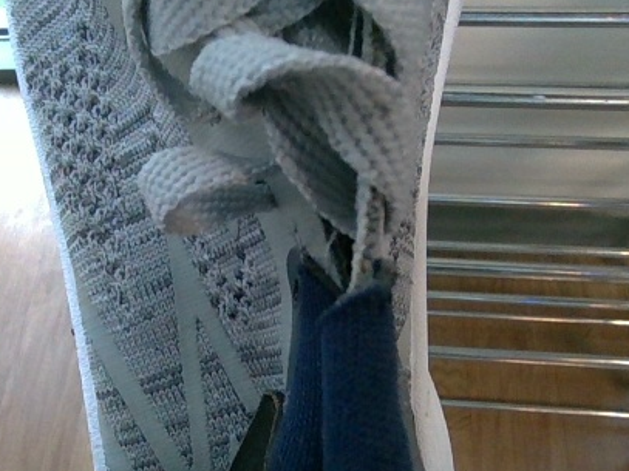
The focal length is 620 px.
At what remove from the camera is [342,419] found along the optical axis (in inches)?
2.47

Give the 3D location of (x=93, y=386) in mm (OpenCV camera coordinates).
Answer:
(-42, 28, 111)

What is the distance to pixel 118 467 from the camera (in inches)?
4.20

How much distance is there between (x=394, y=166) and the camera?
0.066 meters

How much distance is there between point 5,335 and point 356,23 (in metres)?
0.717

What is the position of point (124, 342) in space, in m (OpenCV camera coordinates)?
(-0.036, 0.020, 0.111)

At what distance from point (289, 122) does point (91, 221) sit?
0.211 ft

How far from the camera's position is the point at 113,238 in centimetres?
11.4

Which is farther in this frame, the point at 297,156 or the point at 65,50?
the point at 65,50

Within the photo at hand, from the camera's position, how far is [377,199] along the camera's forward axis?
0.066 m

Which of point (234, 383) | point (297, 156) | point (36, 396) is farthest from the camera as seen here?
point (36, 396)

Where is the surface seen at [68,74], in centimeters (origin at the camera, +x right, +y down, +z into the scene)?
(-4.8, -3.1, 11.7)

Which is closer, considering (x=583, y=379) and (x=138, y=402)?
(x=138, y=402)

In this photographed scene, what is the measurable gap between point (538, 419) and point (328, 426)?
0.650m

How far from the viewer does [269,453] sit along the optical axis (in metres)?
0.071

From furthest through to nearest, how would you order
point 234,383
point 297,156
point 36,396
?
1. point 36,396
2. point 234,383
3. point 297,156

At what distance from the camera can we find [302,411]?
0.069 metres

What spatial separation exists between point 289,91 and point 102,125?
63 mm

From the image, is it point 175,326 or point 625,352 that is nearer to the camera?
point 175,326

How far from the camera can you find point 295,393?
0.230 ft

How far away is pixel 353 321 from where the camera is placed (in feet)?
0.211
